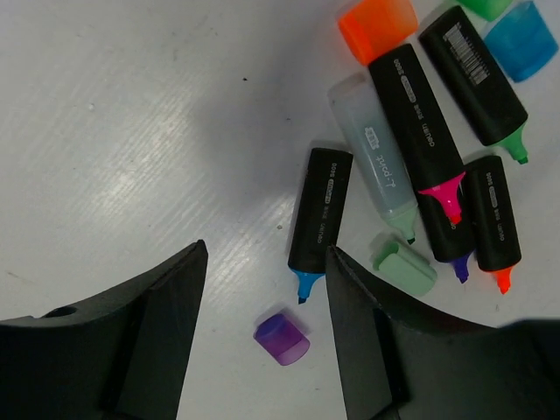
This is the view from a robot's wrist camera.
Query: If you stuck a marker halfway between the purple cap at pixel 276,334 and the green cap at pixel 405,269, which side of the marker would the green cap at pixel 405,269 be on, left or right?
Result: Right.
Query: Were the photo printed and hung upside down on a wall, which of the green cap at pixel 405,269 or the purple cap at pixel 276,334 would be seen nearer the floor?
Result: The green cap.
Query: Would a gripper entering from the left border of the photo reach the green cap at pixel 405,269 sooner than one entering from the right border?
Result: No.
